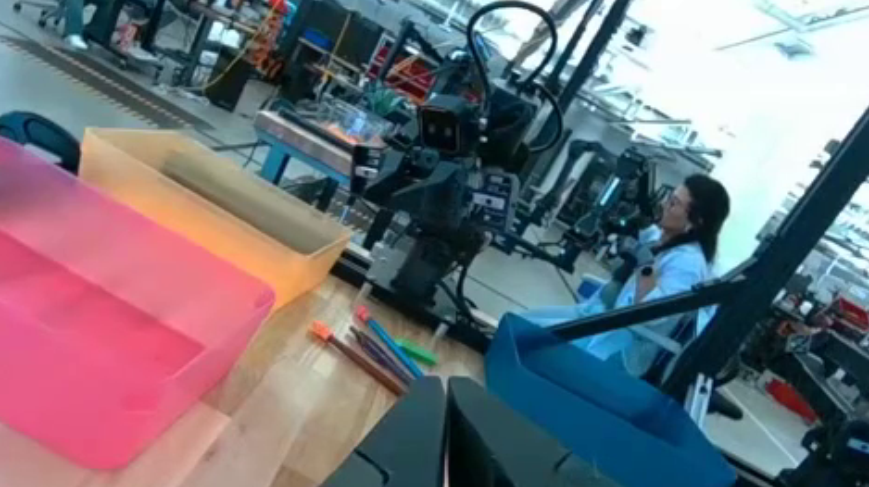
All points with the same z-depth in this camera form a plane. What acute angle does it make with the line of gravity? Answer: About 11°
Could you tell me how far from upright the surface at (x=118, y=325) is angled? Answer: About 89°
